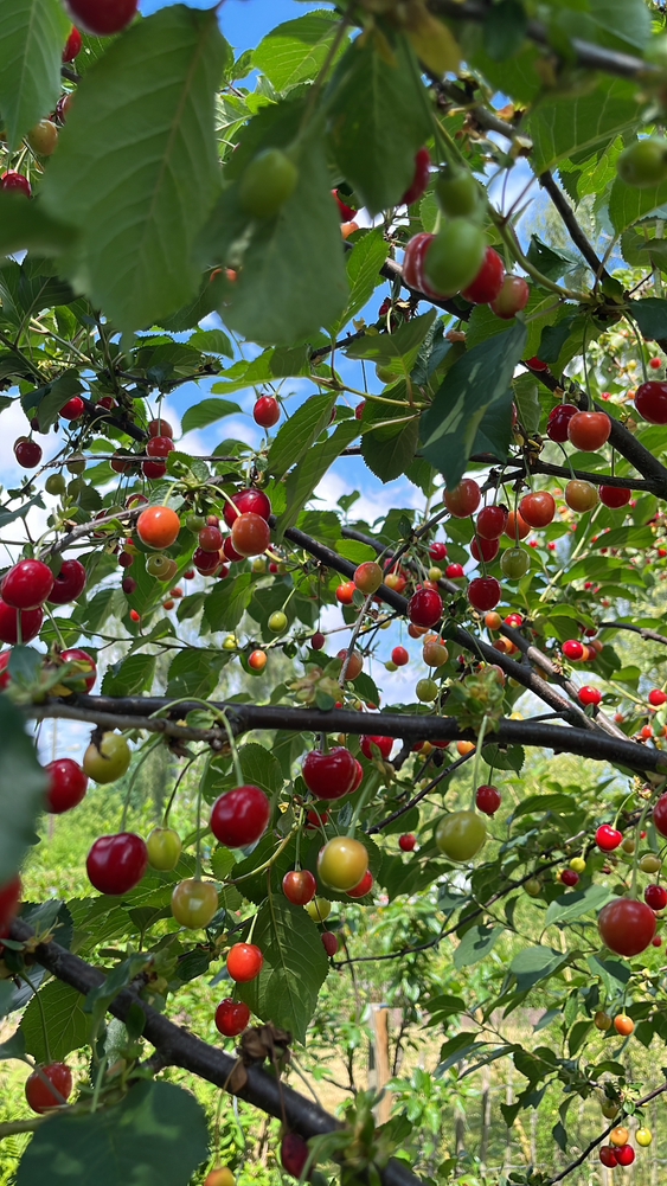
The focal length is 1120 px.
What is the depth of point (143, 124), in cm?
24.8
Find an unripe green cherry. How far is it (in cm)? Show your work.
Location: (455, 256)
Opposite edges: (438, 292), (470, 222)
Size in the image = sqrt((470 - 438)**2 + (292 - 222)**2) = 77 px
Real size ~ 1.5 cm
Distance = focal length * real size / size in the image = 1120 * 1.5 / 77 = 21.8 cm
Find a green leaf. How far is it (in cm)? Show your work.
Location: (142, 166)
Opposite edges: (116, 322), (166, 10)
Size in the image = sqrt((166 - 116)**2 + (322 - 10)**2) = 316 px
Real size ~ 7.1 cm
Distance = focal length * real size / size in the image = 1120 * 7.1 / 316 = 25.2 cm
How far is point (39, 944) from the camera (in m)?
0.329
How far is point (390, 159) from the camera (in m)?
0.238
